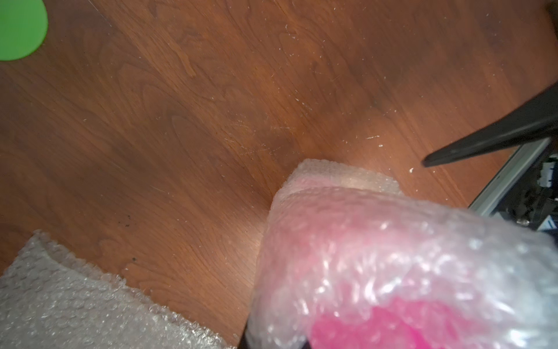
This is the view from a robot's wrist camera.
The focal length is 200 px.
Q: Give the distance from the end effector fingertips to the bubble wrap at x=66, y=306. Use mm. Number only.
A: 236
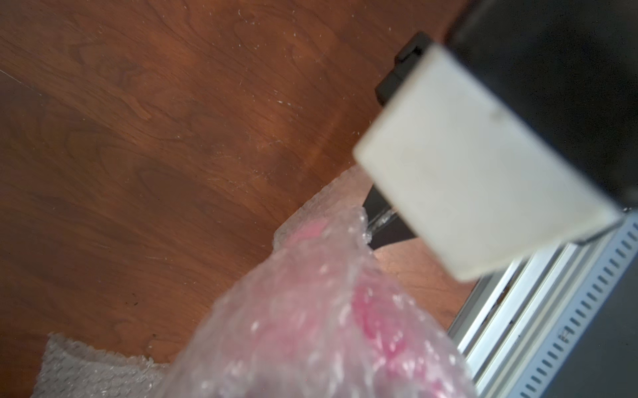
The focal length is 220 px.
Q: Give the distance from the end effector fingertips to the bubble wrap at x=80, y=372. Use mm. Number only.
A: 265
